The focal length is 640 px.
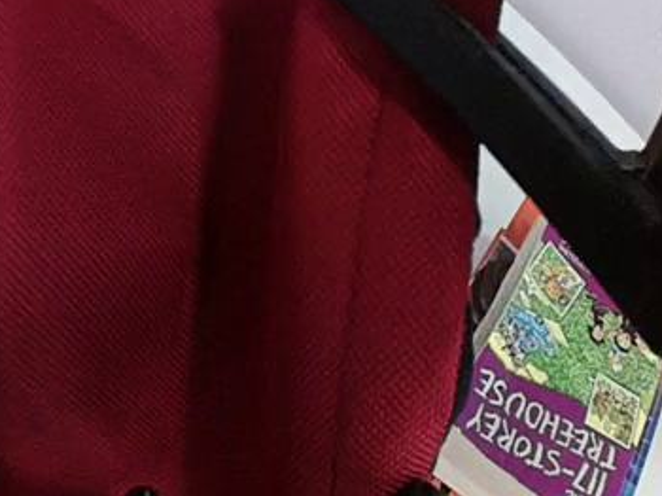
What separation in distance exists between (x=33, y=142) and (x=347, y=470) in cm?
6.8

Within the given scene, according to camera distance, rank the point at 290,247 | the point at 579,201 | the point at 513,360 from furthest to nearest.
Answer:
1. the point at 513,360
2. the point at 290,247
3. the point at 579,201

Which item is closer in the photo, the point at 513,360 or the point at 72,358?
the point at 72,358

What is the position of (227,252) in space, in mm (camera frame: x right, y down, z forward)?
(-17, 1, 107)

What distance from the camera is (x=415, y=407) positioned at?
0.092 m

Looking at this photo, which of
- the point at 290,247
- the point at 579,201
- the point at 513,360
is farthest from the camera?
the point at 513,360

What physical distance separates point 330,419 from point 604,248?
46mm

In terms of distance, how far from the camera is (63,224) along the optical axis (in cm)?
9.2

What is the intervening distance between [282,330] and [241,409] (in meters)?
0.018

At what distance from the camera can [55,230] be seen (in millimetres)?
91

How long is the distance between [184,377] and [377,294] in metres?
0.040

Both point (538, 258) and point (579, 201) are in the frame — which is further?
point (538, 258)

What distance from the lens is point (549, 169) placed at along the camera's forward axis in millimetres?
78

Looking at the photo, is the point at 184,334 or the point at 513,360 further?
the point at 513,360

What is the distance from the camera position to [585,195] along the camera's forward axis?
0.249 feet

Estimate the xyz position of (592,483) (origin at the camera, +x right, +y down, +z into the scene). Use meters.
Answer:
(0.152, 0.139, 0.339)

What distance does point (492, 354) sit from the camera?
356mm

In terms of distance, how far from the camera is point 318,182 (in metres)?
0.093

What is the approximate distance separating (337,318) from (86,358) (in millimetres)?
40

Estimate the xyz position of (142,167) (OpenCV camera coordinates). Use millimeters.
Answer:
(-30, -13, 100)

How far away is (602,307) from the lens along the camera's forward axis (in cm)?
40.6

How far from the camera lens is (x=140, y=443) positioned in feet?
0.356

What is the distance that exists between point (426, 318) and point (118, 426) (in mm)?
55
